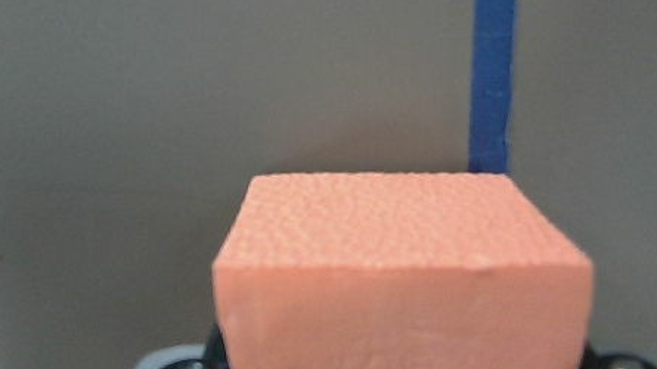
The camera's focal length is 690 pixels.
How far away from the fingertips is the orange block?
2.0 inches
